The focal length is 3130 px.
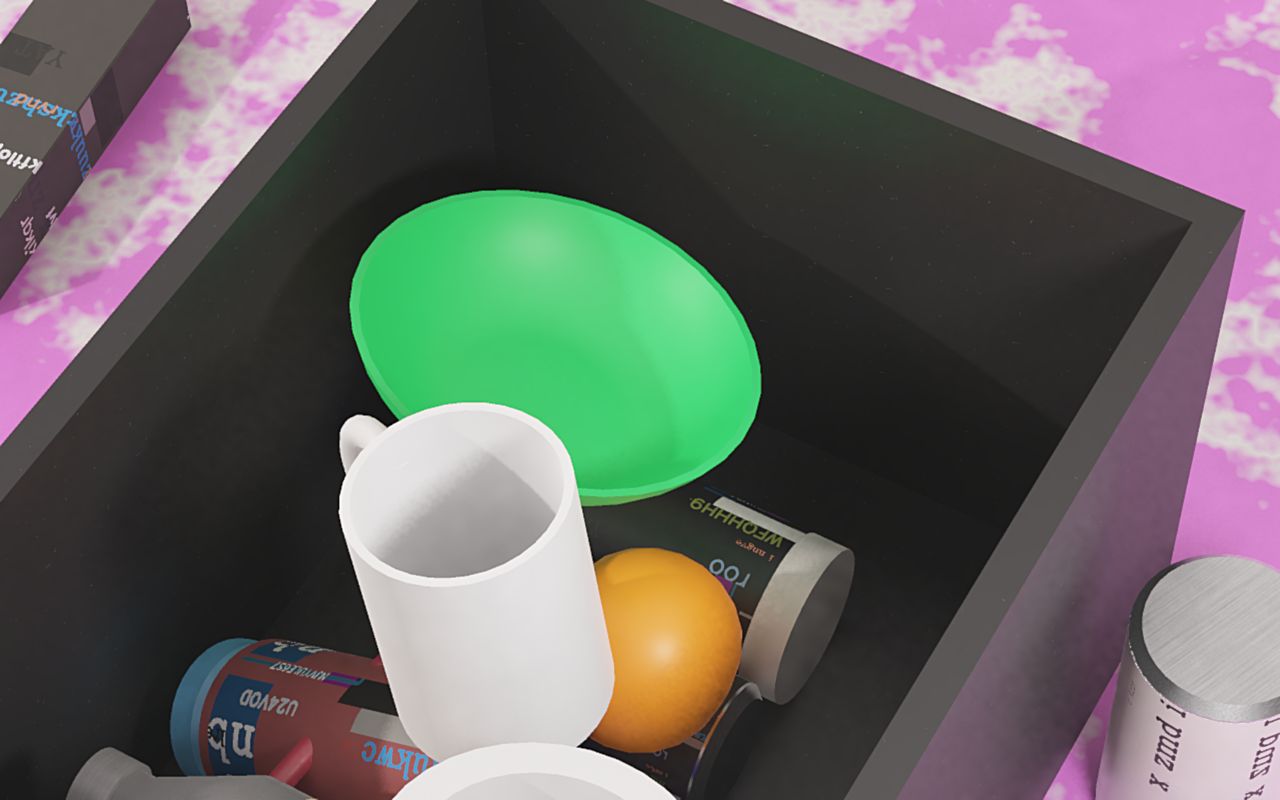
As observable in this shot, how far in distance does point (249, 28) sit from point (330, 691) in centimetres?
42.4

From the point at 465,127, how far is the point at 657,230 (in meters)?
0.082

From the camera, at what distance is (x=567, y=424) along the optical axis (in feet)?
3.530

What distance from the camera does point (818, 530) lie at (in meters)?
1.210

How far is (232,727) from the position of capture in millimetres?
1069

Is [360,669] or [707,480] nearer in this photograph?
[360,669]

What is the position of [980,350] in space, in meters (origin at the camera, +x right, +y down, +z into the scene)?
(0.123, -0.018, 1.130)

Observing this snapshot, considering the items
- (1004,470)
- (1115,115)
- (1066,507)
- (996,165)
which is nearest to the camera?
(1066,507)

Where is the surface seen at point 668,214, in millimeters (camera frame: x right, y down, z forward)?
(11, -69, 1169)

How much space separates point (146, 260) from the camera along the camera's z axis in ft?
4.267

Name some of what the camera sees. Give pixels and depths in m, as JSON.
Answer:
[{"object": "mug", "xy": [495, 624], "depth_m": 0.934}]

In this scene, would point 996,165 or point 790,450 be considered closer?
point 996,165

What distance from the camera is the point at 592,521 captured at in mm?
1144

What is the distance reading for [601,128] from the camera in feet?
3.774

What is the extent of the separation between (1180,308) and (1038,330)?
111 millimetres

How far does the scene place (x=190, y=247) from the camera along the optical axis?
1020 mm

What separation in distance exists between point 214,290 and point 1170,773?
0.360 meters

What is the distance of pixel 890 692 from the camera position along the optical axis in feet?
3.828
